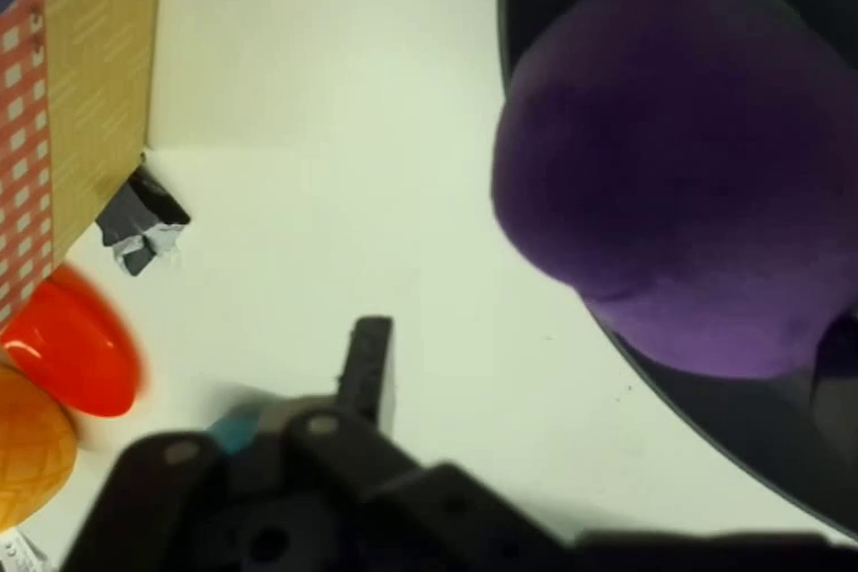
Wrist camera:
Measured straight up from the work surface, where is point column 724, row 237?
7.0 cm.
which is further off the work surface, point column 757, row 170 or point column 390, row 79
Point column 757, row 170.
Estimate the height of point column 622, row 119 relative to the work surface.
6.7 cm.
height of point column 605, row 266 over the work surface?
7.7 cm.
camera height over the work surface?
19.1 cm.
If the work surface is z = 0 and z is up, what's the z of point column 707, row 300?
7.4 cm.
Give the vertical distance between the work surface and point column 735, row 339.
7.2 cm.
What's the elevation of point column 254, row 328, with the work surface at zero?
0.0 cm.
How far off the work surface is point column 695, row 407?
3.3 cm.
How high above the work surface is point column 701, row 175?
6.7 cm.
